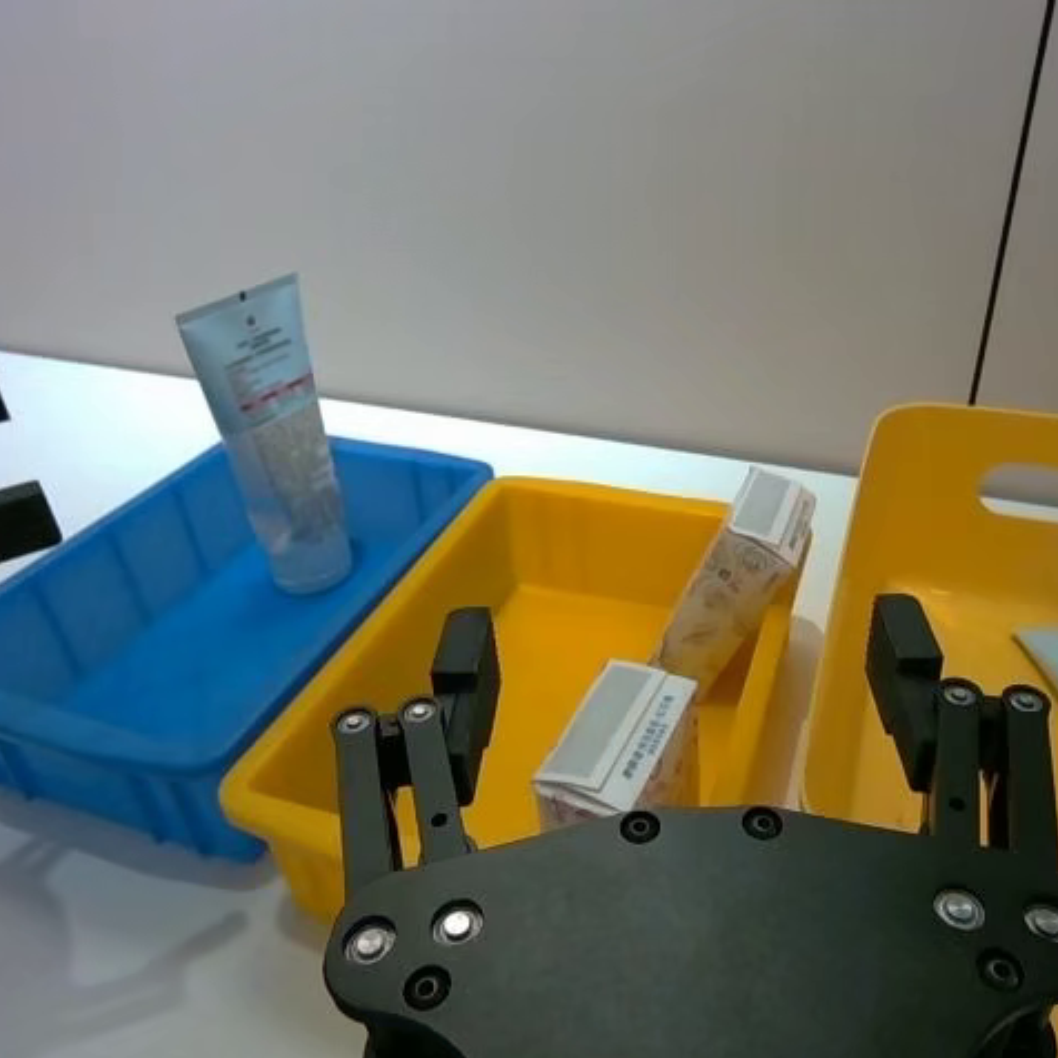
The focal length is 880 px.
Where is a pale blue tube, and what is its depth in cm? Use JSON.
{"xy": [243, 343], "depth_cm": 40.1}
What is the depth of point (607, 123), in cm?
50.9
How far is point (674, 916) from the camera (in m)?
0.108
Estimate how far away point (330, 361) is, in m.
0.694
